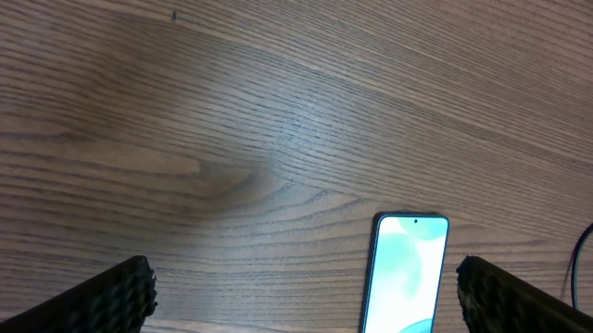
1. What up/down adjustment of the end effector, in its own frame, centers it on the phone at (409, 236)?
down 99mm
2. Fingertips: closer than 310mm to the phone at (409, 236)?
yep
